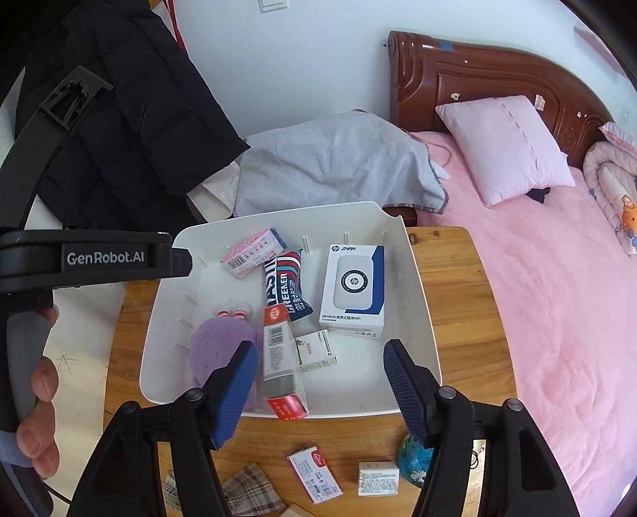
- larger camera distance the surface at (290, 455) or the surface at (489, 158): the surface at (489, 158)
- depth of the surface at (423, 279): 0.325 meters
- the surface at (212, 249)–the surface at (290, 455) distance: 0.296 meters
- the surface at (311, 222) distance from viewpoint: 0.317 meters
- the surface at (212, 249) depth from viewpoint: 0.338 meters
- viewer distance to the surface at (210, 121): 0.363 meters
